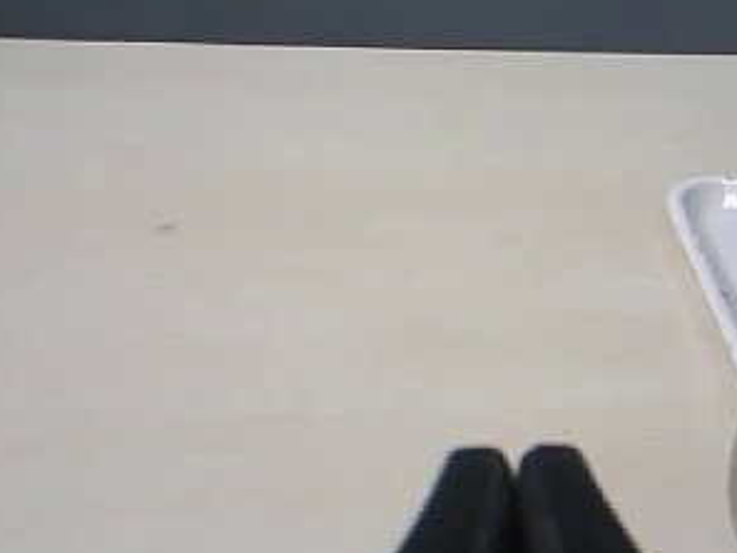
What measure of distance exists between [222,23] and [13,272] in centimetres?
46.2

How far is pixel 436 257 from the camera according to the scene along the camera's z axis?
529 millimetres

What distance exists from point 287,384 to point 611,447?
0.389 ft

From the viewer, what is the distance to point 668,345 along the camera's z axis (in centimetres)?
47.9

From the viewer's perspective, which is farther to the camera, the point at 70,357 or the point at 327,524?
the point at 70,357

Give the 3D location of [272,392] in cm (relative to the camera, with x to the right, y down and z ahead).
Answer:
(-3.4, 4.1, 44.8)

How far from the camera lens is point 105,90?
25.59 inches

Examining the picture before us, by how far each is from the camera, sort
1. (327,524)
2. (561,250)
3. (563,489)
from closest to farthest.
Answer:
(563,489), (327,524), (561,250)

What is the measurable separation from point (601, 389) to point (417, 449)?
78mm

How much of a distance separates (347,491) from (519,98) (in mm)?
322

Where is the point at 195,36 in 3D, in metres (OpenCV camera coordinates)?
(-0.129, -0.181, 0.934)

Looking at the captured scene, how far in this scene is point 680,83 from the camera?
69.7 centimetres

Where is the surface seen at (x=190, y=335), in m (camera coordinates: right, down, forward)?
(-0.067, 0.022, 0.476)

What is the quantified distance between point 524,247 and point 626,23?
454 millimetres

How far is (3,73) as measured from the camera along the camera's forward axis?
2.173ft

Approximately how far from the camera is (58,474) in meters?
0.41

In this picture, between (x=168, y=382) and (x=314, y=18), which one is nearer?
(x=168, y=382)

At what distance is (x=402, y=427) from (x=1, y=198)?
22.7 centimetres

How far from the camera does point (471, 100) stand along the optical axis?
66.2 cm

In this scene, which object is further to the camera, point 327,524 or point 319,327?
point 319,327

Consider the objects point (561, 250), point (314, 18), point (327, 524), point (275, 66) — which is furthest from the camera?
point (314, 18)

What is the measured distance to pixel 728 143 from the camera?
0.63 m

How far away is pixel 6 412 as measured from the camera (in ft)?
1.43
